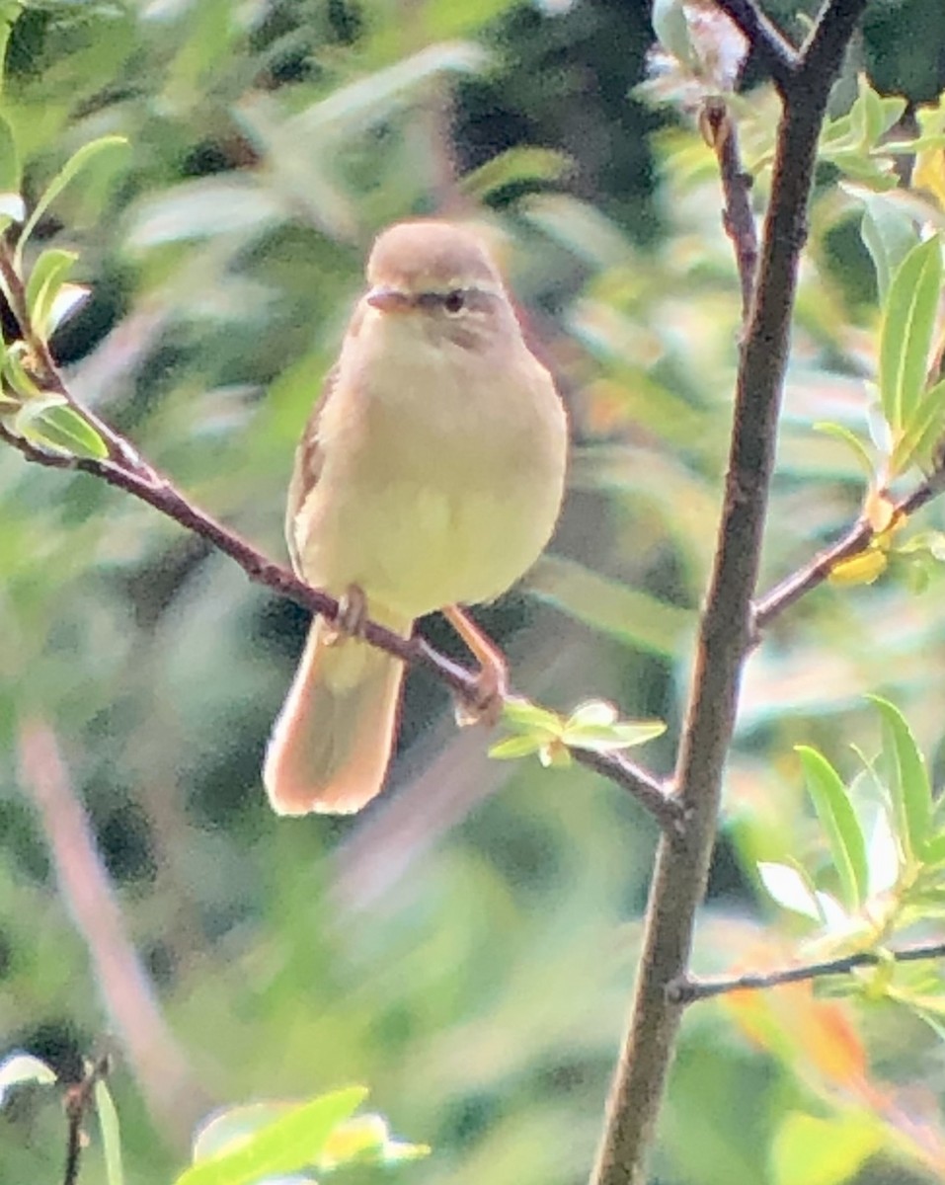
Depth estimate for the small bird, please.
19.0in
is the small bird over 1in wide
yes
